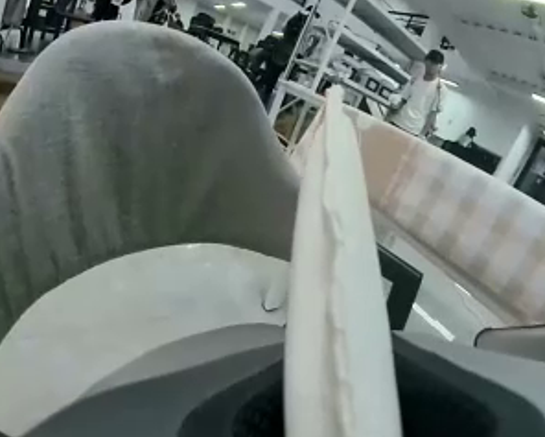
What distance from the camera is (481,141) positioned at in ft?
13.04

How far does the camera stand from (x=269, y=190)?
407 mm

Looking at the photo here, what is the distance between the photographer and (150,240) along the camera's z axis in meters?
0.38

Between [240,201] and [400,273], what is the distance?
0.813ft

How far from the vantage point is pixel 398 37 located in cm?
268.3

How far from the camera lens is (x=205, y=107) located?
34.3cm

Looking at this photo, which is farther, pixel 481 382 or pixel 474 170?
pixel 474 170

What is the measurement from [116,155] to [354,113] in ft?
1.71

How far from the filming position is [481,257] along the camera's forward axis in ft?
1.24

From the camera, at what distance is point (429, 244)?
1.518 feet

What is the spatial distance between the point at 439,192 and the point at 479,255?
0.14 m

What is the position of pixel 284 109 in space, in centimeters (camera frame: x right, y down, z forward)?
(9.3, -115.2, 287.0)

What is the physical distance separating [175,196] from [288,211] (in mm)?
156

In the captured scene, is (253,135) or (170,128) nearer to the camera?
(170,128)

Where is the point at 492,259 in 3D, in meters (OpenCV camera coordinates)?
(0.355, 0.074, 0.361)

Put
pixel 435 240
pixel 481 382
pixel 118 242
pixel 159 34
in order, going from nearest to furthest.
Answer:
pixel 481 382, pixel 159 34, pixel 118 242, pixel 435 240

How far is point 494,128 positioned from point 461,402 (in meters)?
5.64

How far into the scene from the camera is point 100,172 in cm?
30.0

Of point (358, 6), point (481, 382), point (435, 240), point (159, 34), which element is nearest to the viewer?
point (481, 382)

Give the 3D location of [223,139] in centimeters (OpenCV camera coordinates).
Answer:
(-6.6, -10.2, 36.7)

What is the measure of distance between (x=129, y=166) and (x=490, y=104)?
5.77 meters

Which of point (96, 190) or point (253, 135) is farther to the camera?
point (253, 135)

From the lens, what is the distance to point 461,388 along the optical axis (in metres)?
0.06
